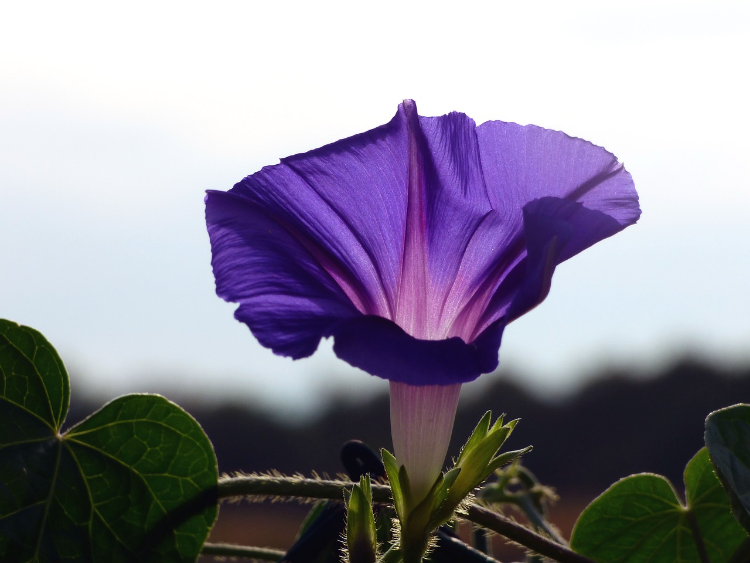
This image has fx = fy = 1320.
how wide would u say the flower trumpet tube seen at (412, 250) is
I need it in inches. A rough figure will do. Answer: 2 in
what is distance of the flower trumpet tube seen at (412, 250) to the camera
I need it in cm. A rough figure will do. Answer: 19 cm
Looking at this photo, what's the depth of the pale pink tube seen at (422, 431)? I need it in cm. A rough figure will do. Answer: 18 cm
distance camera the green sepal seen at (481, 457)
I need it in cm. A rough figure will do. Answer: 17 cm
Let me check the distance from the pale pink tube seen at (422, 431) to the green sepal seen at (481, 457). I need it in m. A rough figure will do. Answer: 0.01 m
